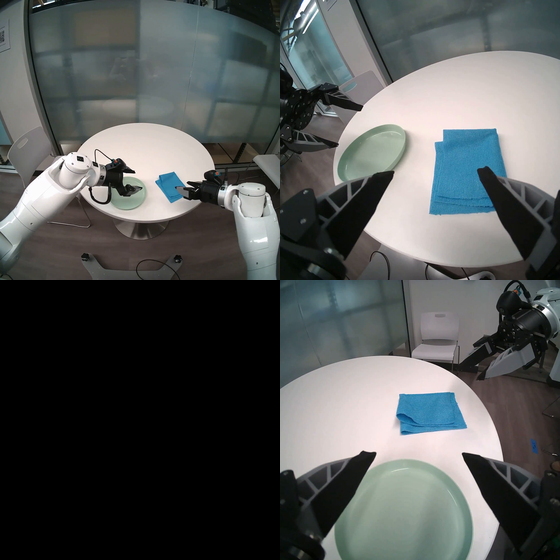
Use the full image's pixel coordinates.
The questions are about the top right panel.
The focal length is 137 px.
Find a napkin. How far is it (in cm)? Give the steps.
Location: (466, 174)
Edges: (466, 129), (468, 213)
Apparent size = sqrt((468 - 466)^2 + (213 - 129)^2) = 84 px
True size: about 14.3 cm
Distance = focal length * true size / apparent size = 137 * 14.3 / 84 = 23.3 cm
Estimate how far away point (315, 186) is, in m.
1.427
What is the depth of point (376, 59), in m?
1.159
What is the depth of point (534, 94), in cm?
33.3
